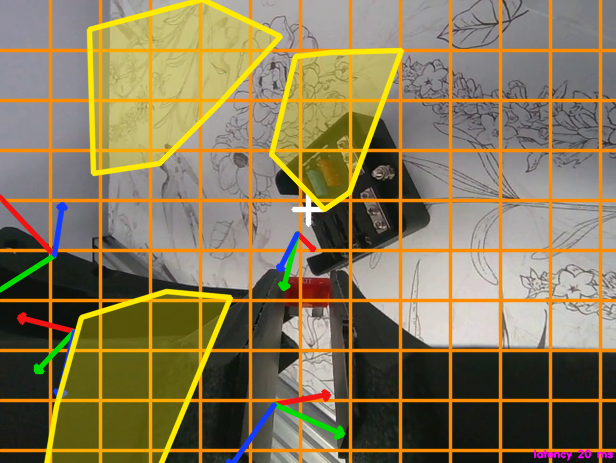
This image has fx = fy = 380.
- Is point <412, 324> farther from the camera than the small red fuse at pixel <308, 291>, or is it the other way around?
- point <412, 324>
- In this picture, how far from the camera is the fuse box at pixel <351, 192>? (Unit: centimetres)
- roughly 25.7 cm
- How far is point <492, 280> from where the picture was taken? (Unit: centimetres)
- roughly 22.6 cm
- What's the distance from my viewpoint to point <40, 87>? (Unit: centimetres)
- roughly 53.3 cm
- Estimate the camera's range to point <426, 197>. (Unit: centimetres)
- roughly 24.8 cm
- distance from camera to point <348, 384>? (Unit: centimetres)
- roughly 7.3 cm
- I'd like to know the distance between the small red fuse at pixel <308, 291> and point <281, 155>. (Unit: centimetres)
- roughly 20.7 cm
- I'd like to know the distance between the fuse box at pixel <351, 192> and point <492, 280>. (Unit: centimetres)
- roughly 10.3 cm
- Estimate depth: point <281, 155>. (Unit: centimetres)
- roughly 33.4 cm
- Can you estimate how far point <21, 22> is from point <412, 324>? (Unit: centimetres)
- roughly 61.7 cm
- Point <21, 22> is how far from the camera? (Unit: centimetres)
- roughly 49.9 cm
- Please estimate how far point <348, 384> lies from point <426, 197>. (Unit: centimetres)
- roughly 19.5 cm
